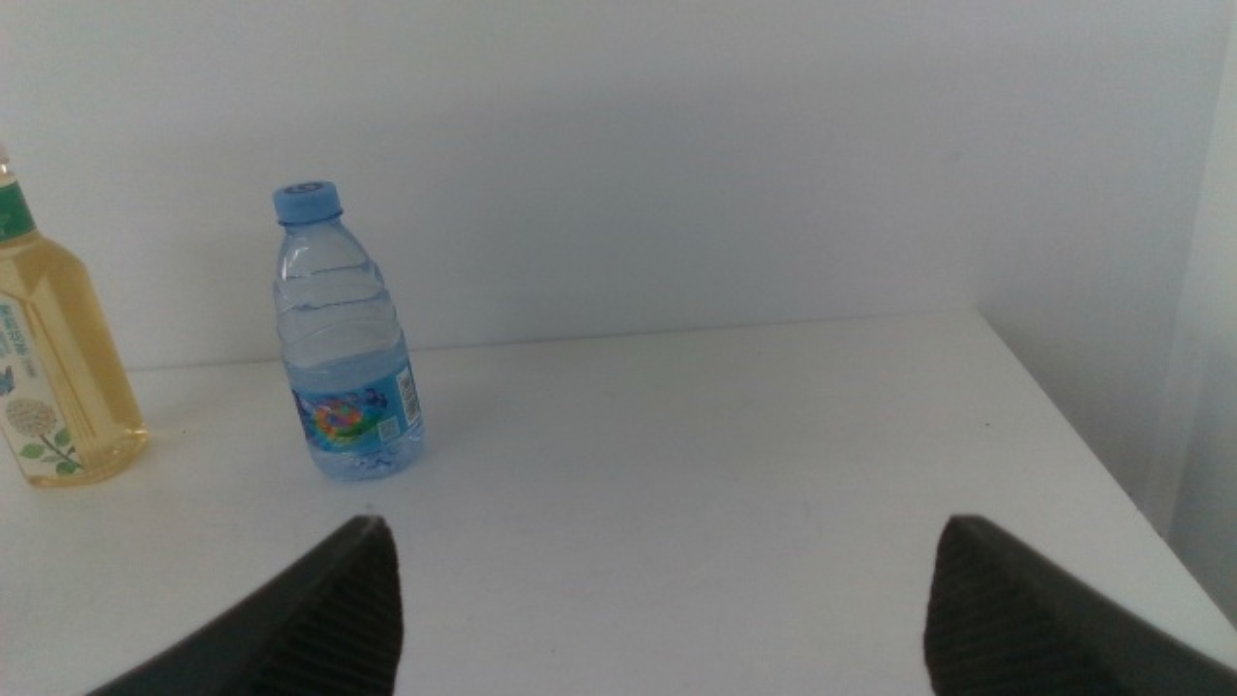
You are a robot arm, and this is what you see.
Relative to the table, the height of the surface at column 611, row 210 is 10.1 cm.
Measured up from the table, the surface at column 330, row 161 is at 15.1 cm.
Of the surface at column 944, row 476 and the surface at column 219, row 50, the surface at column 944, row 476 is lower.
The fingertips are 18.3 cm off the table.
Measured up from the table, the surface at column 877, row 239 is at 6.3 cm.
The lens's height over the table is 26.2 cm.
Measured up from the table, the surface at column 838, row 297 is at 2.0 cm.
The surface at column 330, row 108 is 18.7 cm above the table.
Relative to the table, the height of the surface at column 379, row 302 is 9.9 cm.
